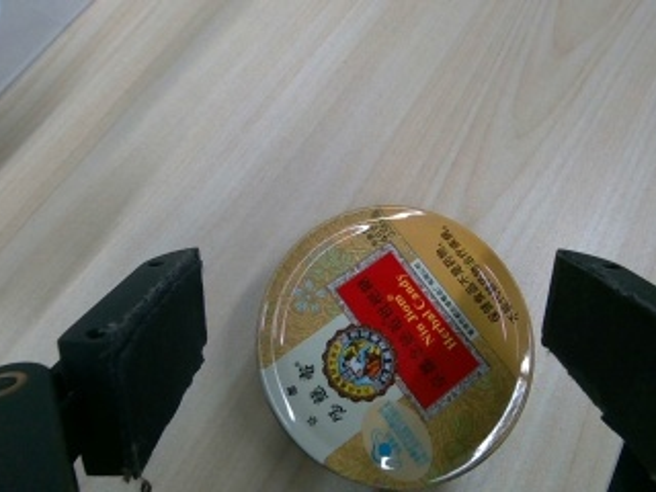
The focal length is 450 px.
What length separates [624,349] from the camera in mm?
73

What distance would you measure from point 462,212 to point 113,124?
0.12 metres

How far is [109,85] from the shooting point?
15.7 cm

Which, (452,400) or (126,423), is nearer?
(126,423)

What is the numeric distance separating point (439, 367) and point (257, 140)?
0.10 metres

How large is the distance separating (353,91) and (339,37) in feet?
0.08

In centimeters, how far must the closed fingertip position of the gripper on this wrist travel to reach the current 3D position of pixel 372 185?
4.6

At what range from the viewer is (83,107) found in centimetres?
15.4

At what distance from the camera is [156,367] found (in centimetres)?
7.4

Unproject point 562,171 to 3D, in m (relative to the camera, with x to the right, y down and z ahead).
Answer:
(0.083, -0.026, 0.155)

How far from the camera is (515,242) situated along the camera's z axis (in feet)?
0.48

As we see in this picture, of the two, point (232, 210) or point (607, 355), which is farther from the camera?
point (232, 210)

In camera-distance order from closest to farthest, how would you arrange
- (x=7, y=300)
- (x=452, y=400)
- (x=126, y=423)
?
(x=126, y=423), (x=452, y=400), (x=7, y=300)

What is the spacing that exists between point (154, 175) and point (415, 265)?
0.296ft

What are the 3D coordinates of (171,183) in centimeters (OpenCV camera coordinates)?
(-5.1, -2.1, 14.7)

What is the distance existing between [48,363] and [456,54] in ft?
0.56

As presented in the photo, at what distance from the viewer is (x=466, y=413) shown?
106mm

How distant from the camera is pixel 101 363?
0.206ft

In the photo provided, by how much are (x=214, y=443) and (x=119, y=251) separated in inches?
2.55

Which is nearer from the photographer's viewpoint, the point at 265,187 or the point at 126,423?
the point at 126,423

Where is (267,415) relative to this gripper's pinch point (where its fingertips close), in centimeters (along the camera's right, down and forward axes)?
(-2.9, 4.1, 1.4)

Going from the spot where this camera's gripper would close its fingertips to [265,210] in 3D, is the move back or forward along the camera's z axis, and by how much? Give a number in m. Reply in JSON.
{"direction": "forward", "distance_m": 0.032}

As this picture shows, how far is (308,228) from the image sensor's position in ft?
0.47

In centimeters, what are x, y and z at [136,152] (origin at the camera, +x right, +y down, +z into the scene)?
(-6.4, -3.1, 15.0)

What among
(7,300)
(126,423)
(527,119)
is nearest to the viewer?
(126,423)

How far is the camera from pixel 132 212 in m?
0.14

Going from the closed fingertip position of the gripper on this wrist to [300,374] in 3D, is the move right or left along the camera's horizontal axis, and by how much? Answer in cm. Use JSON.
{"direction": "left", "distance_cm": 1.8}
